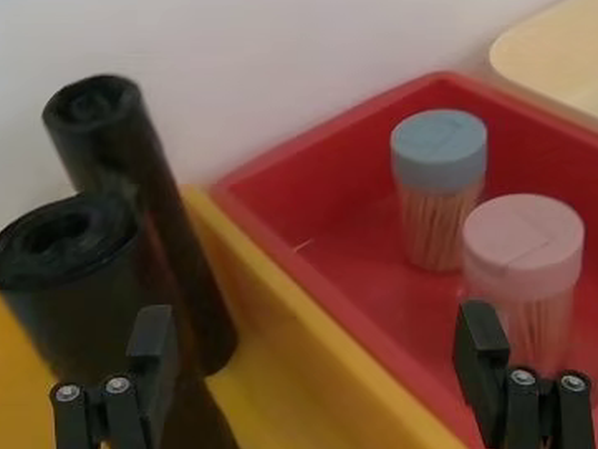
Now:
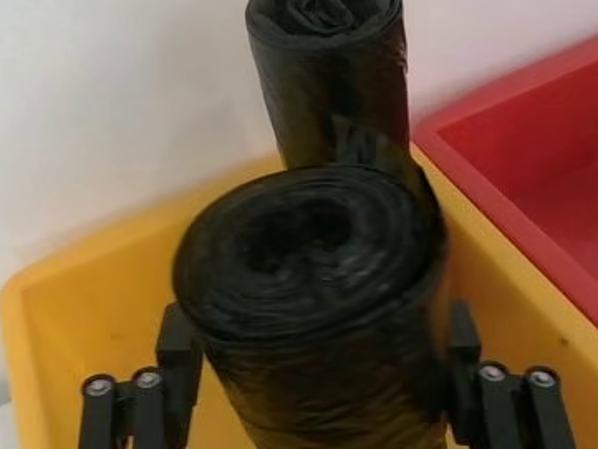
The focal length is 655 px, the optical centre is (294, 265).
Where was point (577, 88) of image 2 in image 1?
[339, 148]
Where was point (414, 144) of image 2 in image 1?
[208, 199]
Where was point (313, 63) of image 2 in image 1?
[84, 140]
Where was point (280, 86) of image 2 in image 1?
[67, 158]
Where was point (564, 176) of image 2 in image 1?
[348, 216]
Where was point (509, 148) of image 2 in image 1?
[295, 197]
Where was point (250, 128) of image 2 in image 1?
hidden
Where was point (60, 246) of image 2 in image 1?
out of view
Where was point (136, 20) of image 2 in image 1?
out of view
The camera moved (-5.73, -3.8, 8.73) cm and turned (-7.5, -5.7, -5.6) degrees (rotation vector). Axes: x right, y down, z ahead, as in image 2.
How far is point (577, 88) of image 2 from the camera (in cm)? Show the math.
In image 1: (339, 148)
Lens distortion: small
Corrected for the turn = (339, 148) rotated by (7.5, 5.7, 5.6) degrees = (424, 63)
Shift in x = 424 - 577 = -153 px
Pixels from centre = 424 - 294 = 130 px
Depth = (focal length × move right - pixels from centre × move ahead) / shift = (655 × (-5.73) - 130 × 8.73) / (-153) = (-3753.15 - 1134.9) / (-153) = -4888.05 / (-153) = 31.9 cm
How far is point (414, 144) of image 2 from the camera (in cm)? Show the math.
In image 1: (208, 199)
Lens distortion: small
Corrected for the turn = (208, 199) rotated by (7.5, 5.7, 5.6) degrees = (284, 107)
Shift in x = 284 - 414 = -130 px
Pixels from centre = 284 - 294 = -10 px
Depth = (focal length × move right - pixels from centre × move ahead) / shift = (655 × (-5.73) - (-10) × 8.73) / (-130) = (-3753.15 - (-87.3)) / (-130) = -3665.85 / (-130) = 28.2 cm
